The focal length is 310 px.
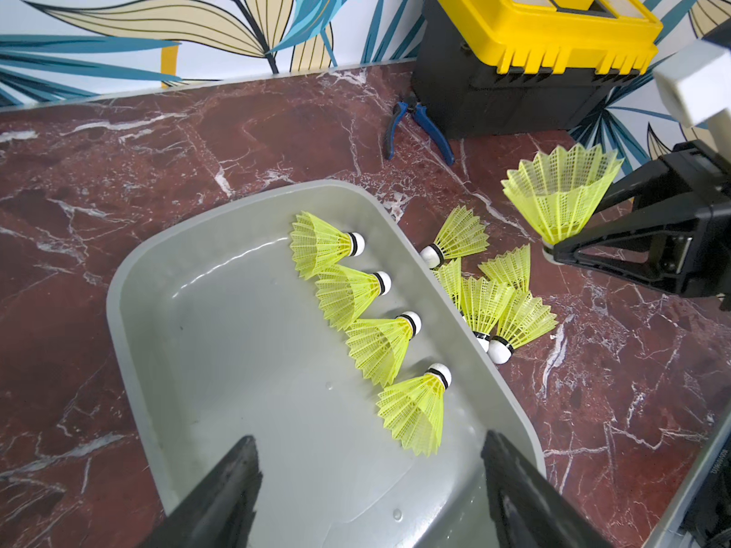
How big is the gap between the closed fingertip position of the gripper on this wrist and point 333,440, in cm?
21.1

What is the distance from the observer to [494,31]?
36.6cm

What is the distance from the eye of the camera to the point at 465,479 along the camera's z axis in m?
0.294

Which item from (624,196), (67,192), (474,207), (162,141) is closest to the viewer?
(624,196)

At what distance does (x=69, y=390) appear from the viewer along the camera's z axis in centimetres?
25.7

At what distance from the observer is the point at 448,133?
19.27 inches

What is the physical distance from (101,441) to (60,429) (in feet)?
0.104

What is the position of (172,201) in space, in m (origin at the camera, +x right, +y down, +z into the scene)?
(-0.216, -0.076, 0.349)

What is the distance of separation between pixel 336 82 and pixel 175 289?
1.294 ft

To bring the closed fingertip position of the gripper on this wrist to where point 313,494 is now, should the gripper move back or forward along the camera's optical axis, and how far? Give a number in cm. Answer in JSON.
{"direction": "forward", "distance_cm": 16.6}

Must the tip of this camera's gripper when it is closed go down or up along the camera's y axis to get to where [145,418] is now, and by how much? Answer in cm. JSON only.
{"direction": "down", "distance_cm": 4.1}

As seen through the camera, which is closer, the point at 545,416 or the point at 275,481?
the point at 275,481

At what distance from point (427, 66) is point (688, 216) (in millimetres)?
423

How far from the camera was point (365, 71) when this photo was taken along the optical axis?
21.08 inches

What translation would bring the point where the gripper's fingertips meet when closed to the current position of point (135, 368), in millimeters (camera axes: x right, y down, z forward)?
(-164, 12, 125)

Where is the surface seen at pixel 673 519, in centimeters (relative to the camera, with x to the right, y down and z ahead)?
(33.5, 25.0, 32.7)

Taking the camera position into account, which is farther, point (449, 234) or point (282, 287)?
point (449, 234)

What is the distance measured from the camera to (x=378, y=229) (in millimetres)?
343

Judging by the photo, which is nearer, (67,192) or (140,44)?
(67,192)

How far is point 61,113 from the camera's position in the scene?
36.2cm

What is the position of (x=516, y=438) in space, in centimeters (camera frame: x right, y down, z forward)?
(13.7, 13.9, 27.5)

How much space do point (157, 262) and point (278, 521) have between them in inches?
8.91

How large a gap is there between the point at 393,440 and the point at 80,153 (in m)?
0.445

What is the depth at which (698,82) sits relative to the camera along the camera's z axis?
0.490ft

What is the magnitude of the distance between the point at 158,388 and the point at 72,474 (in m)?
0.083

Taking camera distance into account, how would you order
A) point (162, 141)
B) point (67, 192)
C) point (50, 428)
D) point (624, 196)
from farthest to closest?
1. point (162, 141)
2. point (67, 192)
3. point (50, 428)
4. point (624, 196)

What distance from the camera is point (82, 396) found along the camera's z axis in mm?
257
